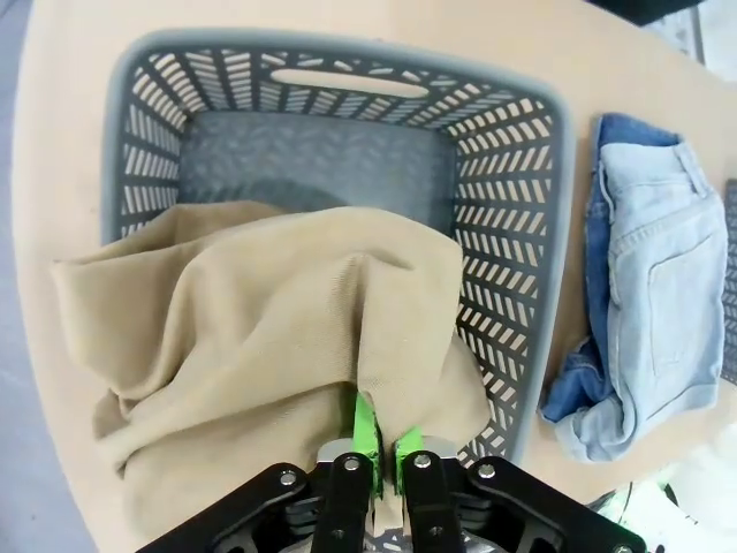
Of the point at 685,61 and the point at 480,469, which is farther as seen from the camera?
the point at 685,61

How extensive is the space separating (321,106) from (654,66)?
0.38m

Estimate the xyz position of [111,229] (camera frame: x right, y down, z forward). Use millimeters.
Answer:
(-108, -20, 152)

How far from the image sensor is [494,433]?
0.25 metres

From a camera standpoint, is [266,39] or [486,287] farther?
[486,287]

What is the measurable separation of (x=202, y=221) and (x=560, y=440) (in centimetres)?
36.8

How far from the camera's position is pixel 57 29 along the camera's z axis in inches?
8.42

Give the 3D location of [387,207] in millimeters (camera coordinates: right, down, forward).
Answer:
(14, -52, 304)

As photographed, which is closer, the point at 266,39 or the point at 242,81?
the point at 266,39

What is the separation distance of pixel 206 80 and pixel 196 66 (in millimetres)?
22

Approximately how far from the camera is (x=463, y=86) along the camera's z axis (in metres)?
0.19

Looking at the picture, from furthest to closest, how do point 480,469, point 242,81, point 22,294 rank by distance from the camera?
point 22,294
point 242,81
point 480,469

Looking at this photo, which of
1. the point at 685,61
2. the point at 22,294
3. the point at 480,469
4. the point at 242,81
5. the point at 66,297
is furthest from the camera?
the point at 685,61

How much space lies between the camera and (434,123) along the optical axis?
277 millimetres

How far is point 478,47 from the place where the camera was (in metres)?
0.30

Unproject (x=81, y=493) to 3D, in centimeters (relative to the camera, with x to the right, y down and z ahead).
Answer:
(-27.2, 20.4, 29.1)

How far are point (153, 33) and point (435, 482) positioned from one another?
0.19 metres

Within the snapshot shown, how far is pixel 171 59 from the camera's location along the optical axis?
0.521ft

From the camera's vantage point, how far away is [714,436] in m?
0.55

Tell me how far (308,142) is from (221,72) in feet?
0.33

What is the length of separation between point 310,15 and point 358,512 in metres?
0.30

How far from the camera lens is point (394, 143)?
29.3 centimetres

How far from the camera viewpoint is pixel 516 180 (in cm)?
23.5
